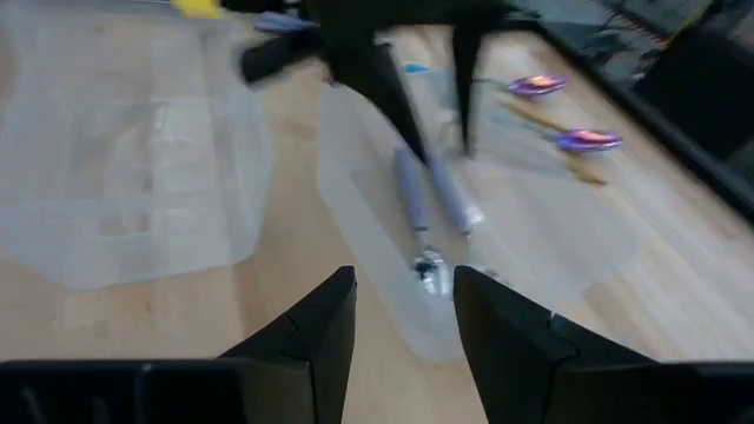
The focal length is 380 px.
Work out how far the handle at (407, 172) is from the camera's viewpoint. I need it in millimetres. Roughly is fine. 344
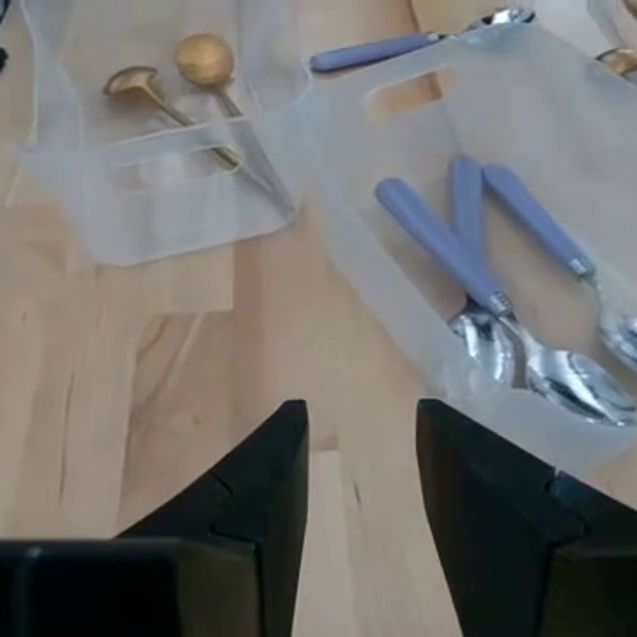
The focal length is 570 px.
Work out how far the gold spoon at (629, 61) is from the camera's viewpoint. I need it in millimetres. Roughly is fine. 419
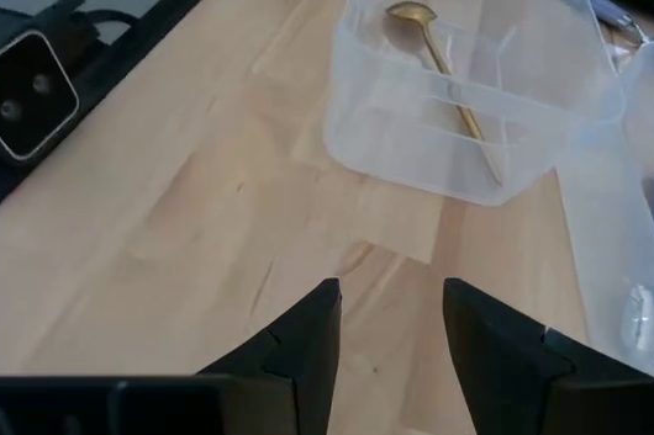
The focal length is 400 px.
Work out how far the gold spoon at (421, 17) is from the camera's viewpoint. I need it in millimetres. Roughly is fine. 308
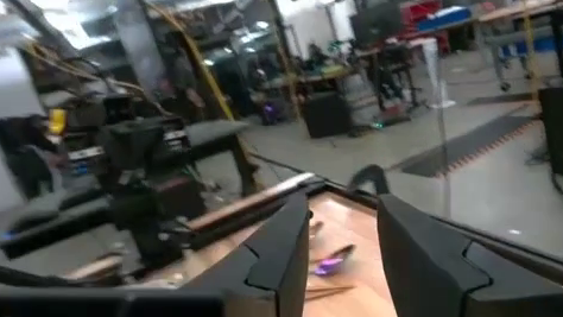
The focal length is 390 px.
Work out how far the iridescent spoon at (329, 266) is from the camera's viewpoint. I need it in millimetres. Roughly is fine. 531
